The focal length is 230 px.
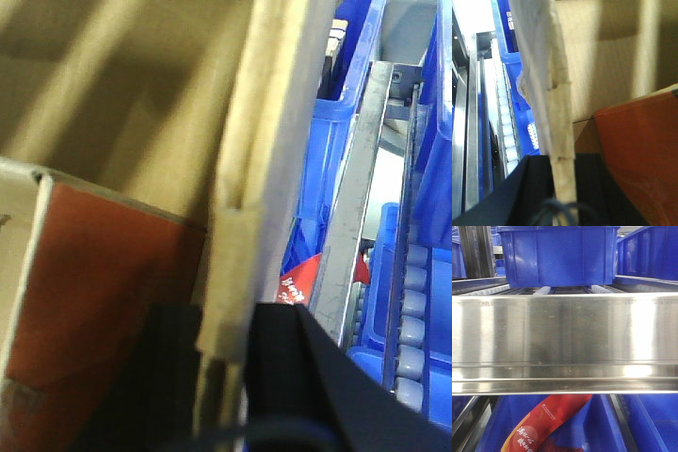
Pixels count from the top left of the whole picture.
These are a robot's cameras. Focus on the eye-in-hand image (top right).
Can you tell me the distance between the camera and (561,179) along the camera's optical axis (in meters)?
0.081

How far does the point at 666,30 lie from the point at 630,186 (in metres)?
0.208

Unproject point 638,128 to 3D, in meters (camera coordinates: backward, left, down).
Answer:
(-0.196, -0.061, 0.013)

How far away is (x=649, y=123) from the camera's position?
177 mm

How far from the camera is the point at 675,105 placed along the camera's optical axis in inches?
5.59

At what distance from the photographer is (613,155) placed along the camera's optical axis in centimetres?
25.2

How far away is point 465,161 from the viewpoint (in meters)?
0.473

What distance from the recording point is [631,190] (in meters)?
0.233

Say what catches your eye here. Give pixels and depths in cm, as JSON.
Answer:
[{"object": "brown cardboard box", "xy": [619, 61], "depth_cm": 28.9}, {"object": "orange-red carton", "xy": [662, 150], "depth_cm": 17.3}]

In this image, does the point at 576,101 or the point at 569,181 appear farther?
the point at 576,101

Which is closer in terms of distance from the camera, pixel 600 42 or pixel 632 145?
pixel 632 145

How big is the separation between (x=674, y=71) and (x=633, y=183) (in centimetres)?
16.2

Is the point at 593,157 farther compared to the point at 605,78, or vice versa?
the point at 605,78

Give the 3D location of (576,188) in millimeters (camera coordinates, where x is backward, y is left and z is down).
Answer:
(-83, -4, 27)

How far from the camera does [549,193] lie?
0.086 m

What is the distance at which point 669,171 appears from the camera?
0.172 m

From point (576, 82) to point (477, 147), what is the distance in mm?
320

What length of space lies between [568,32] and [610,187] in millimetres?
230
